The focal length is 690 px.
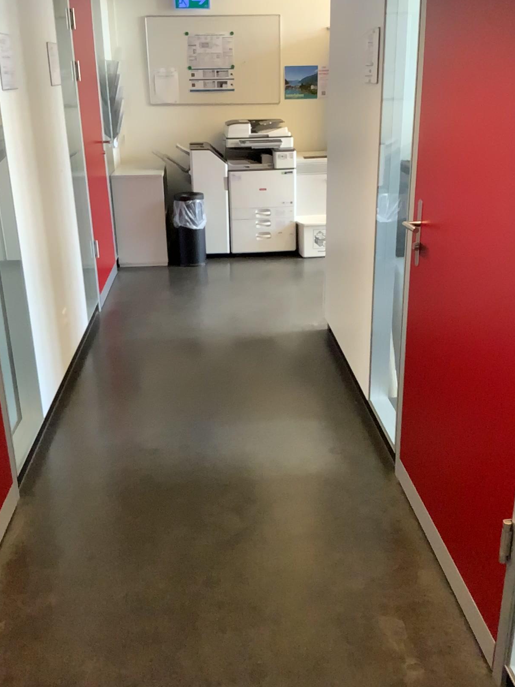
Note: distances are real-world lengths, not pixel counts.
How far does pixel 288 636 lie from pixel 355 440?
1.17 m

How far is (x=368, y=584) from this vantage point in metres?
2.21

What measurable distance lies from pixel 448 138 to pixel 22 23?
6.40 ft

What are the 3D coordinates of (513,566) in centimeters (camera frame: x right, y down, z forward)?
(63, 54, 171)

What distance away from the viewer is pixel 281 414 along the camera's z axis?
129 inches

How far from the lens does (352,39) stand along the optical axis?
9.64 ft

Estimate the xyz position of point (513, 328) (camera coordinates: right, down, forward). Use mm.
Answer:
(611, -37, 1637)

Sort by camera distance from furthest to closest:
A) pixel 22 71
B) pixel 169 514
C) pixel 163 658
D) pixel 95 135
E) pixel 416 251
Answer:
pixel 95 135
pixel 22 71
pixel 169 514
pixel 416 251
pixel 163 658

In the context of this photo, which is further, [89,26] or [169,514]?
[89,26]

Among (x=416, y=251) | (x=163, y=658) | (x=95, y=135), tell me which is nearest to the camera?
(x=163, y=658)

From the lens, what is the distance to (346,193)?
3.30m

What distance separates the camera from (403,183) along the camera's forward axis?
8.66 feet

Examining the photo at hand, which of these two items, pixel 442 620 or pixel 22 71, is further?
pixel 22 71

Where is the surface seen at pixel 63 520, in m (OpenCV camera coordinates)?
(-0.71, 0.65, 2.55)

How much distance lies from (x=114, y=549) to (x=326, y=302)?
2.23 metres

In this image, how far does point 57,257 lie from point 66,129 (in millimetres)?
1022

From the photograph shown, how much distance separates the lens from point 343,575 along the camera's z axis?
2.26 m

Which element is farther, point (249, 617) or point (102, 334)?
point (102, 334)

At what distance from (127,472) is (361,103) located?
6.08ft

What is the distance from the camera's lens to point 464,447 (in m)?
2.02

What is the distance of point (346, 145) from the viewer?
10.5 ft

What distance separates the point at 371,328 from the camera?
10.1 ft

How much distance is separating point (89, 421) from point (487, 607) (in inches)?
77.9
